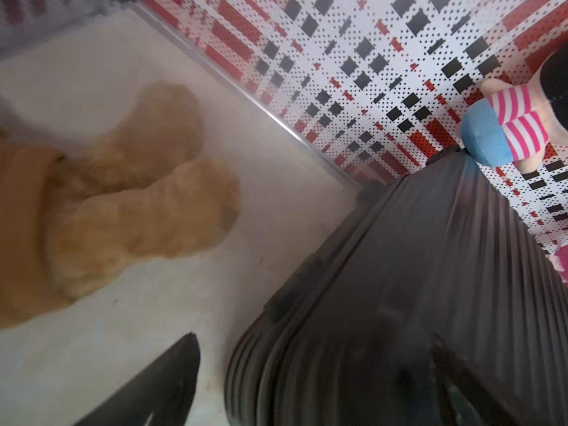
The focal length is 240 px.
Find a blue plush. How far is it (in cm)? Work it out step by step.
Position in the image: (483, 136)
Opposite edges: (470, 107), (496, 166)
Apparent size = √((496 − 470)² + (166 − 107)²) = 64 px
Real size ≈ 8.1 cm
Distance = focal length × real size ÷ apparent size = 240 × 8.1 ÷ 64 = 30.4 cm
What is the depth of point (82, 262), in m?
0.154
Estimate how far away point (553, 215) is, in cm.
48.4
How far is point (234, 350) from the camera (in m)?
0.249
